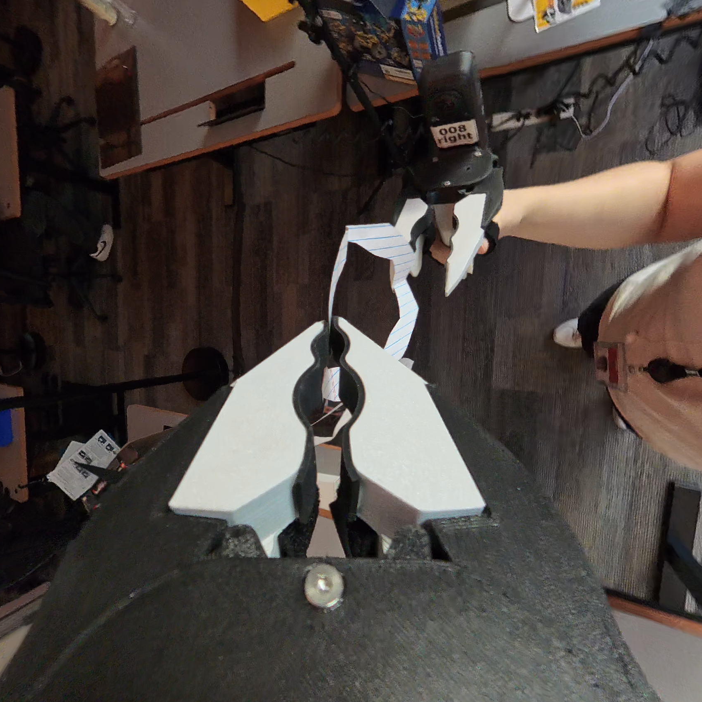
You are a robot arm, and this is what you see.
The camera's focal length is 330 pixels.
Operator: What's the camera's distance to the spot at pixel <585, 666> (mm)?
Robot: About 45 mm from the camera.
Operator: whats closer to the camera the spot at pixel <32, 211> or the spot at pixel <607, 359>
Robot: The spot at pixel <607, 359> is in front.
Operator: In three-dimensional space, how far apart are the spot at pixel <32, 211> and the spot at pixel <371, 86> (mm)?
Robot: Approximately 2414 mm.
Operator: In three-dimensional space, how far apart are the spot at pixel <398, 210> and the spot at pixel <607, 359> (mm)?
Robot: Just about 503 mm.
Operator: How far is the spot at pixel <162, 378> located from the spot at pixel <218, 292> (mm)?
Robot: 666 mm or so.
Operator: what depth is the spot at pixel <371, 86> at
[mm]
Robot: Approximately 1031 mm.
